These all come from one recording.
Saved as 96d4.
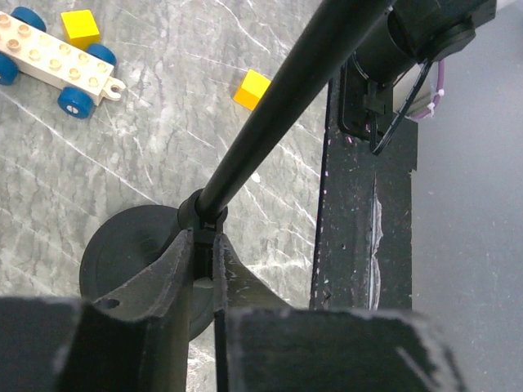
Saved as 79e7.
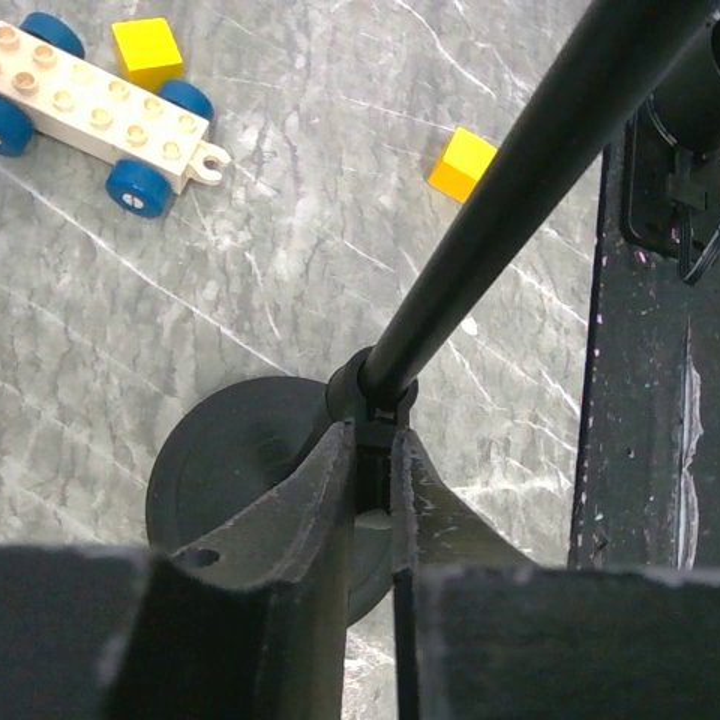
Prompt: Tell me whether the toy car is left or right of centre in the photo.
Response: left

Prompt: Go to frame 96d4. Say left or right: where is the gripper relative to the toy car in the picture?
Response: right

